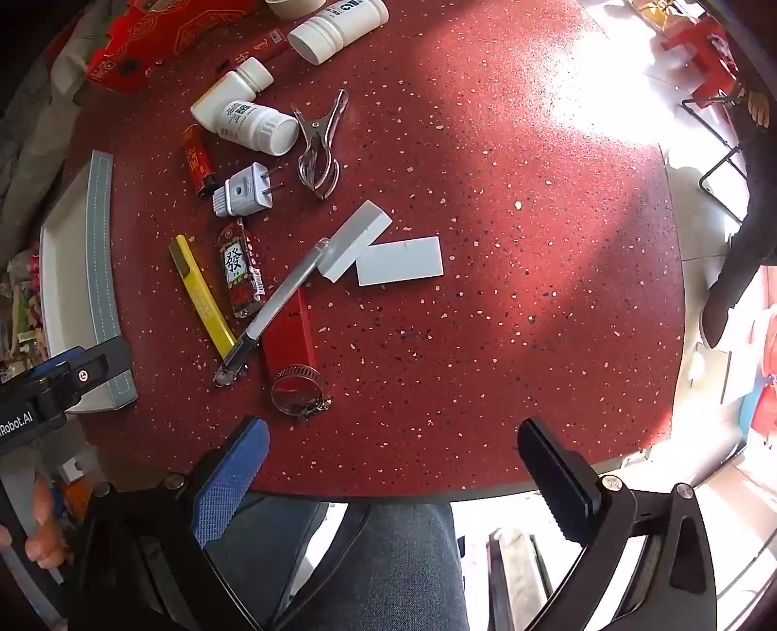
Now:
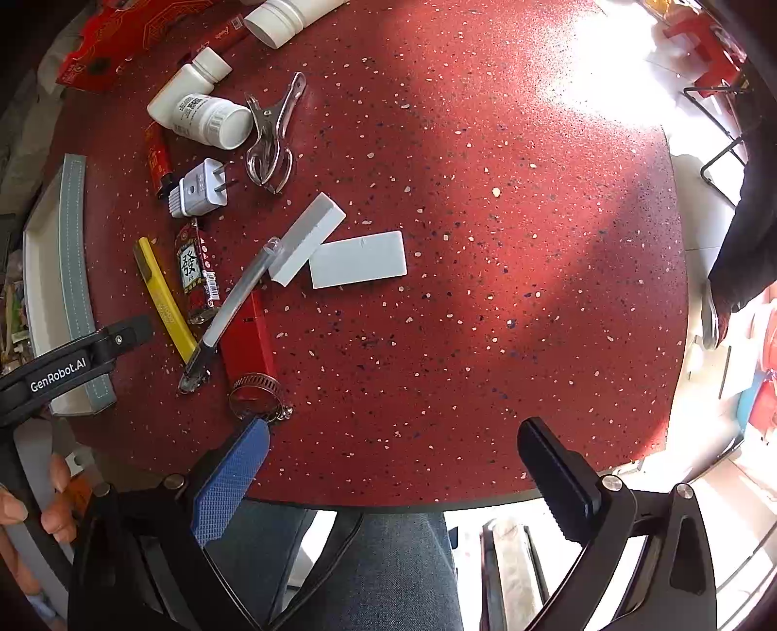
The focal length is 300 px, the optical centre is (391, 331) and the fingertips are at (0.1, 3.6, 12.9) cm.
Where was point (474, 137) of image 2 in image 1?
[499, 156]
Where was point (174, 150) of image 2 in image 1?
[215, 153]
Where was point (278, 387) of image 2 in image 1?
[320, 379]
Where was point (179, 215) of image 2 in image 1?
[224, 214]
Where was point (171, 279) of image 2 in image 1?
[209, 275]
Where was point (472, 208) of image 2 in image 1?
[498, 219]
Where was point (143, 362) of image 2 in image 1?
[171, 358]
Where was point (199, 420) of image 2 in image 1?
[229, 415]
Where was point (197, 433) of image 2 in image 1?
[228, 427]
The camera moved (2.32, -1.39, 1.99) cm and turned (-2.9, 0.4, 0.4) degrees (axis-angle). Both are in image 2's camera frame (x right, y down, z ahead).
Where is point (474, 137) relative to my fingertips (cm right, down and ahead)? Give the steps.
Same point in image 1: (499, 156)
Lens distortion: too large to triangulate
Estimated depth ≈ 14.8 cm
Right of the camera ≈ 5.0 cm
Down from the camera ≈ -11.7 cm
Offset = (right, down, depth) - fingertips = (5.0, -11.7, 14.8) - (0.1, 3.6, 12.9) = (4.9, -15.3, 1.9) cm
Between the fingers? no
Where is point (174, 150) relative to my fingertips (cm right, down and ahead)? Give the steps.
Same point in image 1: (215, 153)
Lens distortion: too large to triangulate
Estimated depth ≈ 15.7 cm
Right of the camera ≈ -17.1 cm
Down from the camera ≈ -14.3 cm
Offset = (right, down, depth) - fingertips = (-17.1, -14.3, 15.7) - (0.1, 3.6, 12.9) = (-17.2, -17.9, 2.8) cm
Between the fingers? no
